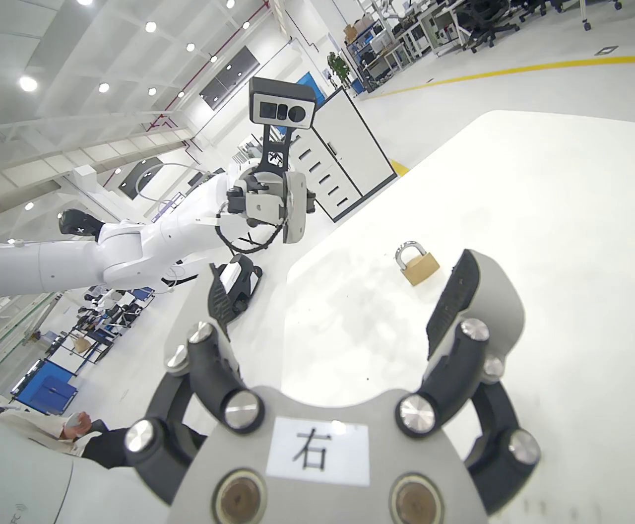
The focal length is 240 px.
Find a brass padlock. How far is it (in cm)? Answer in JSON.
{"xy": [422, 266], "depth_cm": 30.7}
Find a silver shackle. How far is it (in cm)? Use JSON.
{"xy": [411, 242], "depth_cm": 30.6}
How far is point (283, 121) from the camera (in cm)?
24.5
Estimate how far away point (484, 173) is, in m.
0.37
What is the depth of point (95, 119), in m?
3.85
